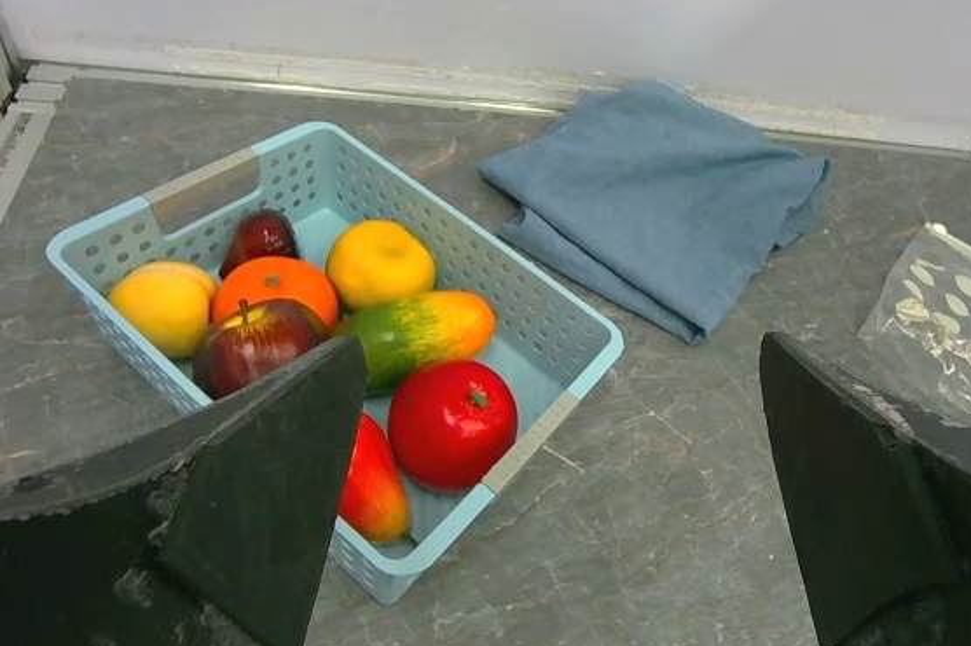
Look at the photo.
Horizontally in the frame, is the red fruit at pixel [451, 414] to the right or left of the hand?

left

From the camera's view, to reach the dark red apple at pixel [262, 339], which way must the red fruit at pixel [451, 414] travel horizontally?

left

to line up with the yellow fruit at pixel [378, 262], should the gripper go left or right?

left

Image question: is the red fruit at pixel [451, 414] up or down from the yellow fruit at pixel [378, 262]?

down

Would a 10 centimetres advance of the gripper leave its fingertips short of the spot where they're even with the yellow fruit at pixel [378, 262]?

yes

